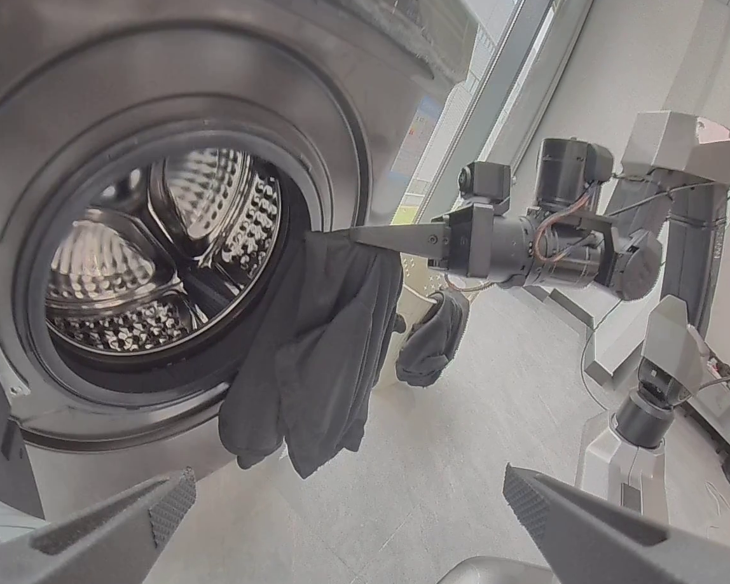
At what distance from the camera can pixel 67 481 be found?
0.257 m

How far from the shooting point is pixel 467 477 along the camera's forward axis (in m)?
0.808

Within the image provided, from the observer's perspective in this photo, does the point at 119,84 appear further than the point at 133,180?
No

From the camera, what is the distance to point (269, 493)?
581 mm

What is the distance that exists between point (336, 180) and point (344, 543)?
2.143ft

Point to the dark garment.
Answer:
(311, 354)

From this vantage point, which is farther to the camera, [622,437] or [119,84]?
[622,437]

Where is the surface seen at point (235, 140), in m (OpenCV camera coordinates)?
(-0.097, -0.117, 0.229)

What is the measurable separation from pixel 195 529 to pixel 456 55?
2.716 ft

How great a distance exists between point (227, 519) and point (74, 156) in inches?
24.60

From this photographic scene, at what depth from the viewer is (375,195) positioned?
1.375 feet

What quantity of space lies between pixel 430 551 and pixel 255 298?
2.137 feet

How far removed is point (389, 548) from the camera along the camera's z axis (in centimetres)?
57.5

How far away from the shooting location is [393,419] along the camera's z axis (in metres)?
0.886

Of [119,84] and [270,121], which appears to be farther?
[270,121]

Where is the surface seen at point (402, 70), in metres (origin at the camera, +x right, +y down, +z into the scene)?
(0.041, -0.228, 0.305)

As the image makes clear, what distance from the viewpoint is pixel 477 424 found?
1002mm

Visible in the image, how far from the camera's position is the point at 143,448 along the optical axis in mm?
338
